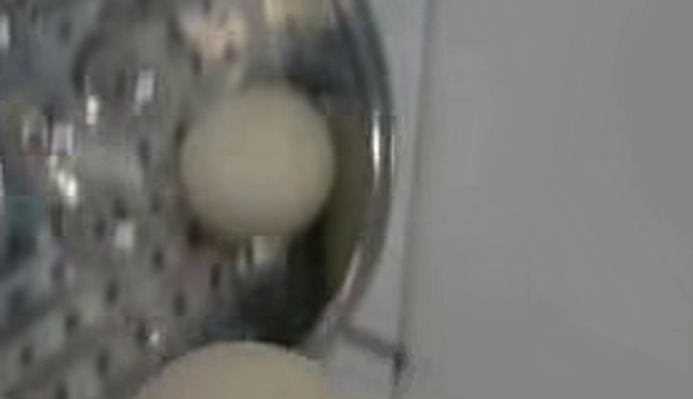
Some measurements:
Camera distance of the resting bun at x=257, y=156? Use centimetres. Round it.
39 centimetres
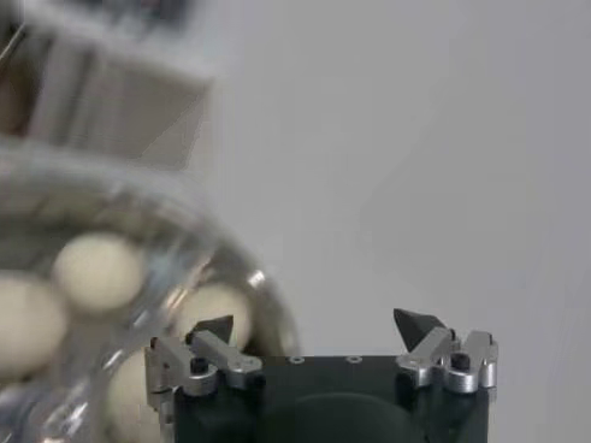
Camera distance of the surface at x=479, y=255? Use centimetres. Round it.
45 centimetres
